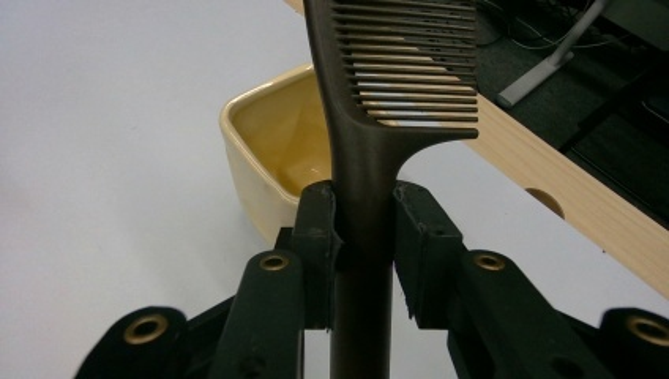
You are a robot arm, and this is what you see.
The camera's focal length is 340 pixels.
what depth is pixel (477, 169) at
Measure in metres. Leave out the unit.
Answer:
0.316
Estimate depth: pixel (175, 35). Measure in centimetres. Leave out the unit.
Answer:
36.7
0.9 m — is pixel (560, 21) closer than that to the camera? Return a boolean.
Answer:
False
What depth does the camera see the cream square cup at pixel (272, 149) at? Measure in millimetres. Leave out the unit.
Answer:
249
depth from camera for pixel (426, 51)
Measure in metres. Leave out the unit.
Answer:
0.079
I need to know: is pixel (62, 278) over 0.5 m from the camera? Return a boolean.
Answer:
False
